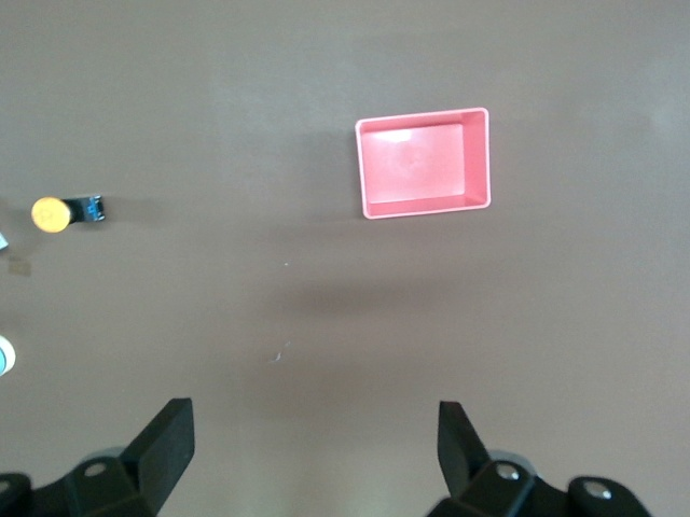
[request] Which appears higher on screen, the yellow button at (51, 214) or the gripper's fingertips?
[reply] The yellow button at (51, 214) is higher in the picture.
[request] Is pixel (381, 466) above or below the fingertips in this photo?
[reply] Pixel (381, 466) appears below the fingertips in the photo.
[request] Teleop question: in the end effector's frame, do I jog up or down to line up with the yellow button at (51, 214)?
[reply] Go up.
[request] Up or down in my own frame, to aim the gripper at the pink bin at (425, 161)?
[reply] The gripper should go up.
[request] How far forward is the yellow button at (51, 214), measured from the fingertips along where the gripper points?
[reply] About 307 millimeters, forward only.
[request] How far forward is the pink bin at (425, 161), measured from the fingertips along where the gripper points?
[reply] About 382 millimeters, forward only.
